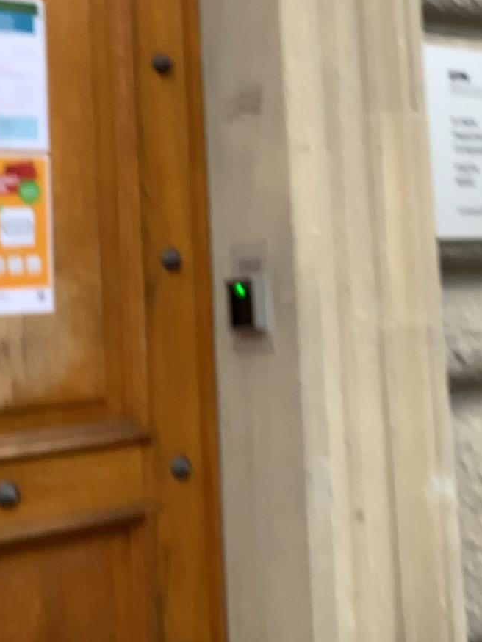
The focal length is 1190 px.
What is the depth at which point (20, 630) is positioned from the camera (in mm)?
2234

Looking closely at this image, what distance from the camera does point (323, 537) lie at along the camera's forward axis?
216 centimetres

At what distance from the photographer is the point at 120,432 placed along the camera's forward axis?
2342mm

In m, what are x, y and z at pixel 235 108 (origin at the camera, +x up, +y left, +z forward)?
(0.42, 0.01, 2.32)

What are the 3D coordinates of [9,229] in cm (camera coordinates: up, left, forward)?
(17, 42, 223)

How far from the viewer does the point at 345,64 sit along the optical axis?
7.16 ft

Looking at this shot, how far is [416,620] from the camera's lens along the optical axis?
2.19 metres

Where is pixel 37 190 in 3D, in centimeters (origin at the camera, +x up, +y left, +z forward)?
(25, 38, 226)

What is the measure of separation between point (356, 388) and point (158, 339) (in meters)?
0.43

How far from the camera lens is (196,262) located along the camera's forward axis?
237cm

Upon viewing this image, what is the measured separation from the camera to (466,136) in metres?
2.37

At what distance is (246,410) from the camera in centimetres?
234

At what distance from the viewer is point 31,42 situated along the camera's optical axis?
2.26 meters
